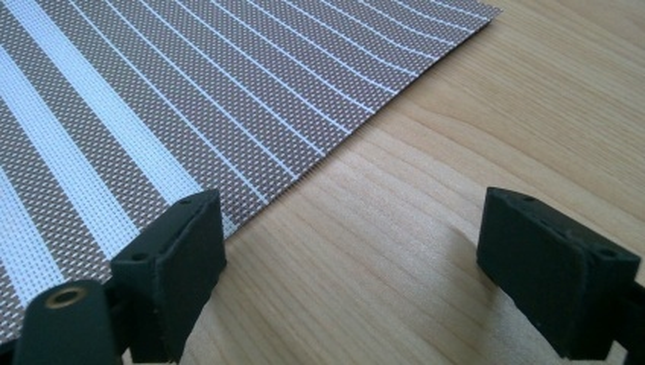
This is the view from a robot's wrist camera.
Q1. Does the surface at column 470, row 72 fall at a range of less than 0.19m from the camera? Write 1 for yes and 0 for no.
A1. 1

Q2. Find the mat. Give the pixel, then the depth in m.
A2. column 190, row 92, 0.13m

